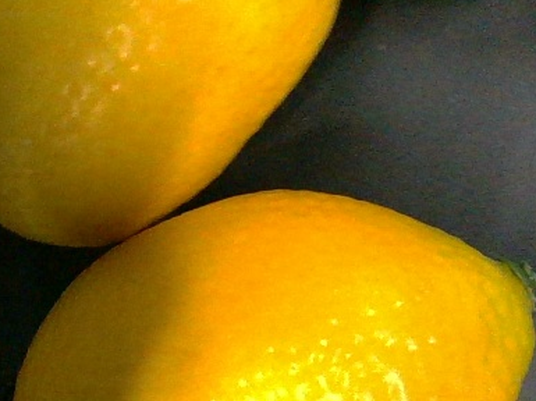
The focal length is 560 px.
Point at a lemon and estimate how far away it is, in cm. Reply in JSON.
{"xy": [301, 351], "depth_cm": 6.3}
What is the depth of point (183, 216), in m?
0.08
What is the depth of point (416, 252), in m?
0.07
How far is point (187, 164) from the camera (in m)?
0.08
